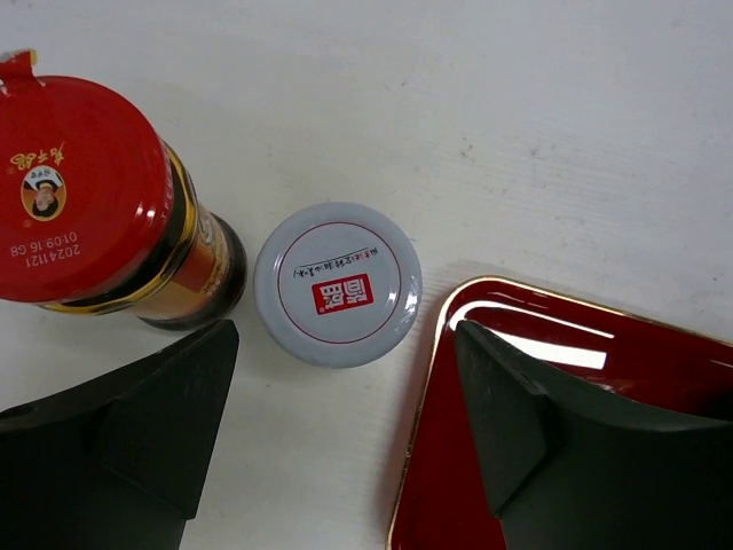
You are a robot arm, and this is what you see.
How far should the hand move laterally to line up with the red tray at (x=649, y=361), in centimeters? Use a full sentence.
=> Lining my fingers up with the red tray at (x=649, y=361) takes a sideways move of 17.3 centimeters right.
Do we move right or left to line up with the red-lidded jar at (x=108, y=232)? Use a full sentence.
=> The red-lidded jar at (x=108, y=232) is positioned to the gripper's left.
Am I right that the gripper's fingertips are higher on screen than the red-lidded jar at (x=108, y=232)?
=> No.
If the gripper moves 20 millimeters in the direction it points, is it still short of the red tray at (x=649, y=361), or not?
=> Yes
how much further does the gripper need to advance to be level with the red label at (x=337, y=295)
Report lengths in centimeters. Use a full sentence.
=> The approach-axis offset between the TCP and the red label at (x=337, y=295) is 1.6 centimeters.
